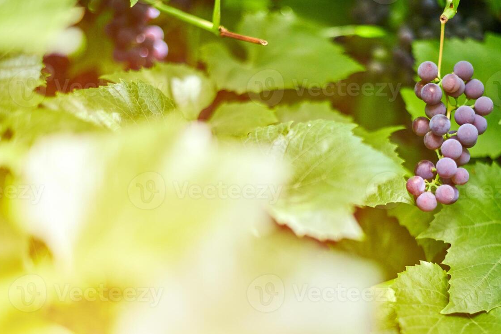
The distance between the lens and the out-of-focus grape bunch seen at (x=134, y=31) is 54 centimetres.
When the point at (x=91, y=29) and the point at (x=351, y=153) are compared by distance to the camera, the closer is the point at (x=351, y=153).
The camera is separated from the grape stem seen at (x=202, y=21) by 52 centimetres.
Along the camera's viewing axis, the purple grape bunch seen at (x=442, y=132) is 47 centimetres out.
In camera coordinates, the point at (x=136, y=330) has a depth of 38 centimetres.
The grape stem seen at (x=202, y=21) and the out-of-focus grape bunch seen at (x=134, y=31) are 6 centimetres apart.
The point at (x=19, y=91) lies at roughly 44 centimetres from the camera.
